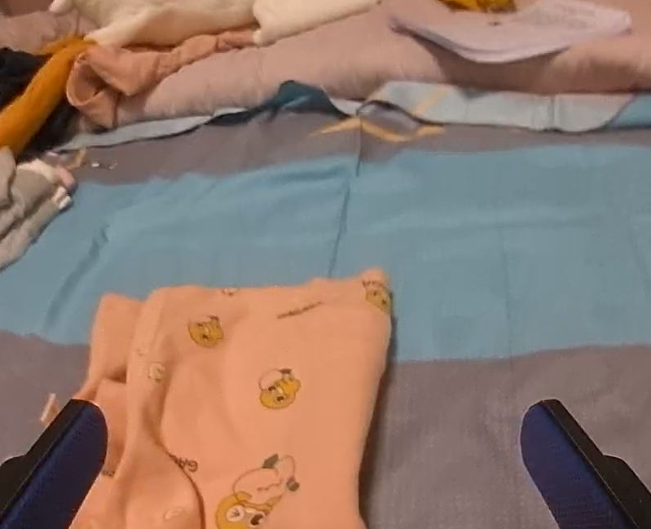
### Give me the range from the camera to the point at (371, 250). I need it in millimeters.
391 mm.

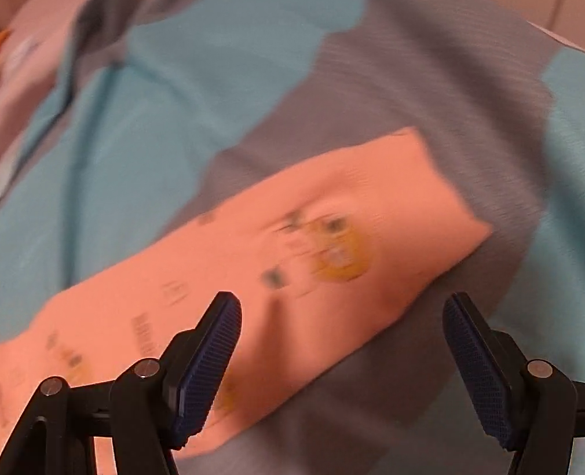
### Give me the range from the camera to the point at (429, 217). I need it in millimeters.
150 mm.

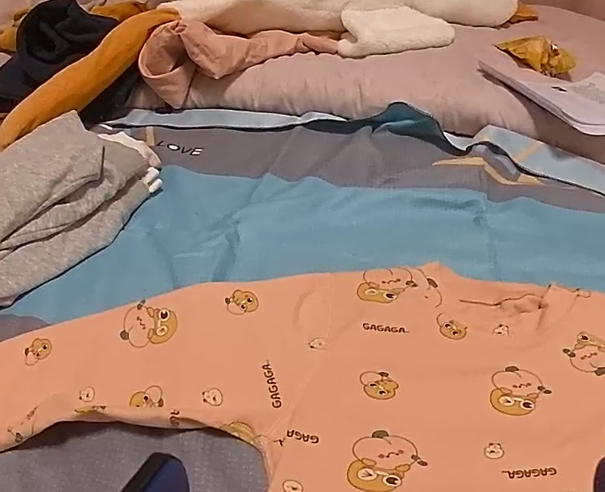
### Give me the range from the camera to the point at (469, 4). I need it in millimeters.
918 mm.

